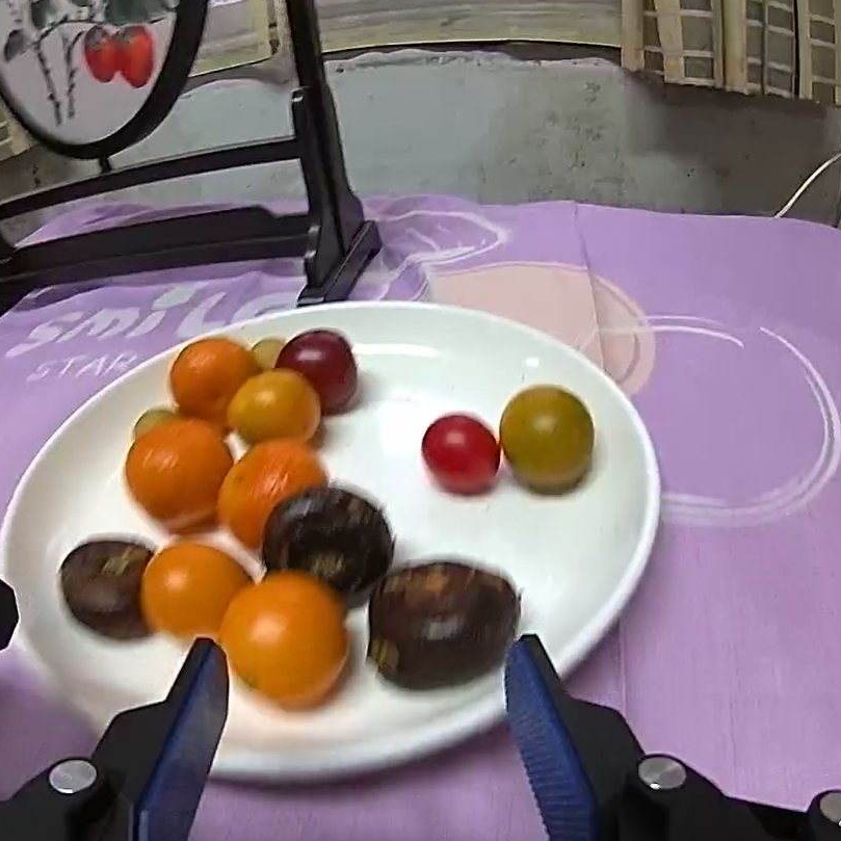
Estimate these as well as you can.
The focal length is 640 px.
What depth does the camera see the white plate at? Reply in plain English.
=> 21 cm or so.
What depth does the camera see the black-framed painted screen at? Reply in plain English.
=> 43 cm or so.
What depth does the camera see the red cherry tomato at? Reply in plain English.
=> 24 cm or so.
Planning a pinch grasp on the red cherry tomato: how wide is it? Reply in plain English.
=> Roughly 3 cm.
